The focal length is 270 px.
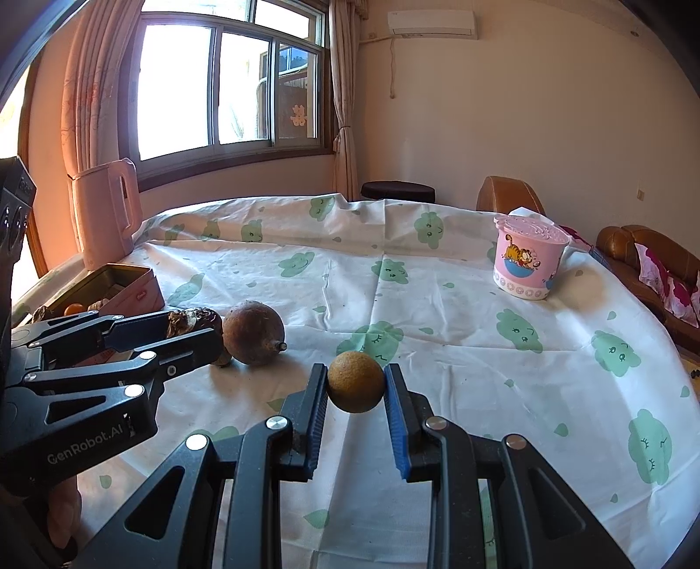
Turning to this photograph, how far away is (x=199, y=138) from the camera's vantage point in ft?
3.737

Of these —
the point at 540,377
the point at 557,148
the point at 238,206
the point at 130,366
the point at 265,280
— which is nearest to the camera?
the point at 130,366

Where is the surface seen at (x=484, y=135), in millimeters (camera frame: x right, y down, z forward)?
(1102, -1397, 1747)

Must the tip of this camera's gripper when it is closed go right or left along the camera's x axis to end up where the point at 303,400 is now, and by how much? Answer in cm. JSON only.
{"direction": "left", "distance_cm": 1.9}

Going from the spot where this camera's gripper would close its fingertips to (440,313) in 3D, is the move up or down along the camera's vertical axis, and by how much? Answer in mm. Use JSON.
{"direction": "up", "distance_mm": 25}

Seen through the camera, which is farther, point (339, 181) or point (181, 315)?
point (339, 181)

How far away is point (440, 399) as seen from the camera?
16.7 cm

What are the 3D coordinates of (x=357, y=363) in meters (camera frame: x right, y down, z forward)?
(0.002, 0.025, 0.108)

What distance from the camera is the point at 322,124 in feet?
6.310

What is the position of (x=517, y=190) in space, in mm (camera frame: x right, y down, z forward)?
(820, -552, 1073)

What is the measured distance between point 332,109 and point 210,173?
1330mm

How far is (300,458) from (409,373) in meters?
0.133

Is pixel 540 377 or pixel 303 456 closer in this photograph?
pixel 303 456

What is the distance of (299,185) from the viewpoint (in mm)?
1899

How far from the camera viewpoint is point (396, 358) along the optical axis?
0.201 m

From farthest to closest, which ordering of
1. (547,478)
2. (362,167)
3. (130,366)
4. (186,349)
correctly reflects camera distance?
1. (362,167)
2. (186,349)
3. (130,366)
4. (547,478)

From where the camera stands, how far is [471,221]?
37.3cm

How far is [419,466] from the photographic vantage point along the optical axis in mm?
64

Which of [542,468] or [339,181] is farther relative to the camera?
[339,181]

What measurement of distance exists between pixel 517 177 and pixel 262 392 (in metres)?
2.444

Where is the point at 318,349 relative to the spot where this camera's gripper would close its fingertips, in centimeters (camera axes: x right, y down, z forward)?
(-2.9, 0.2, 8.1)

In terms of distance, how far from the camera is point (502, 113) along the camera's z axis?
5.113 feet

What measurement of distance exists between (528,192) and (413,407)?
4.645 feet

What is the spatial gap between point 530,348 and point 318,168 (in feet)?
7.193

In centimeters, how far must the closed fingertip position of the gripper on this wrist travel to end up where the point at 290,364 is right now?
8.4

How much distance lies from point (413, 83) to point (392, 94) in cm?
23.1

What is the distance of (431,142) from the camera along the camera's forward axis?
6.555 feet
